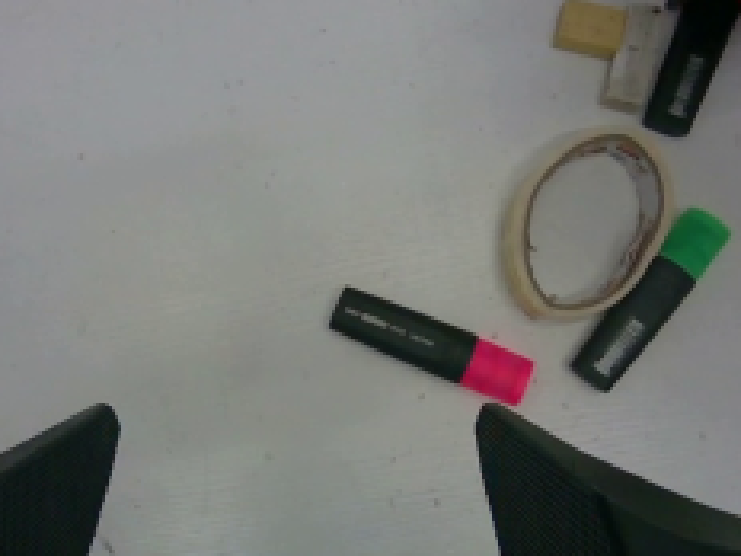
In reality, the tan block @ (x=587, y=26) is 1.4 inches wide.
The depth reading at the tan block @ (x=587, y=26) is 12.3 inches.
